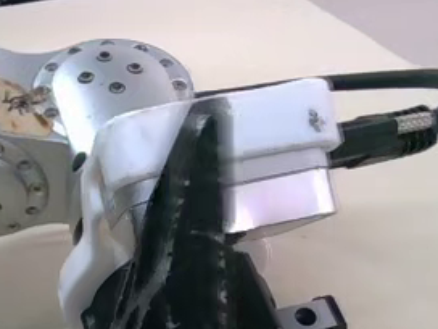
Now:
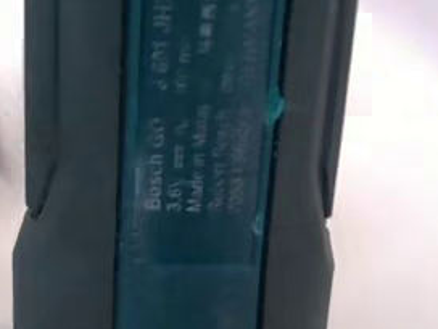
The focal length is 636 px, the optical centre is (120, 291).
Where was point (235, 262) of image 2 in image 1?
moved
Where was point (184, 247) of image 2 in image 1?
moved
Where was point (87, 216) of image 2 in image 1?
moved
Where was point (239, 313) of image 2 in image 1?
moved
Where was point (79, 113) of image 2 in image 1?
moved
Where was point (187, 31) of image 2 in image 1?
moved
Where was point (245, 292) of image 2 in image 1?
moved
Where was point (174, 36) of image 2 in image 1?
moved
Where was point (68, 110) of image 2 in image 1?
moved
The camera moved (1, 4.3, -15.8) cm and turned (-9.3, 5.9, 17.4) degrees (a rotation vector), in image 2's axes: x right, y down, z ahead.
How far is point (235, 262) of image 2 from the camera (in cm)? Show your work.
In image 1: it moved, so can't triangulate
Estimated depth ≈ 6.3 cm
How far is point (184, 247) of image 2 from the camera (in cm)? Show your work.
In image 1: it moved, so can't triangulate
Estimated depth ≈ 6.2 cm
